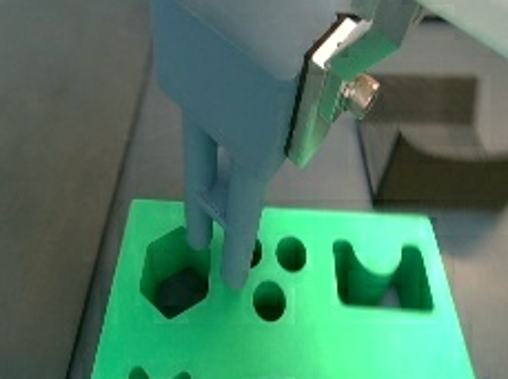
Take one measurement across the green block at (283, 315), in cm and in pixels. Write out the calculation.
Actual span ~ 22.9 cm
Opposite edges: (107, 315), (455, 315)
Apparent span = 455 - 107 = 348 px
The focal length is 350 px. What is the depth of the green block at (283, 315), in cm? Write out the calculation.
Distance = focal length * actual span / apparent span = 350 * 22.9 / 348 = 23.0 cm
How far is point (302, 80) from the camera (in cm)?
11.9
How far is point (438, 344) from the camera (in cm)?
21.4
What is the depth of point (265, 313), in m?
0.26
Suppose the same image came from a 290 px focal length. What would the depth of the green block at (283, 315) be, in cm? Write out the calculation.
Distance = focal length * actual span / apparent span = 290 * 22.9 / 348 = 19.1 cm
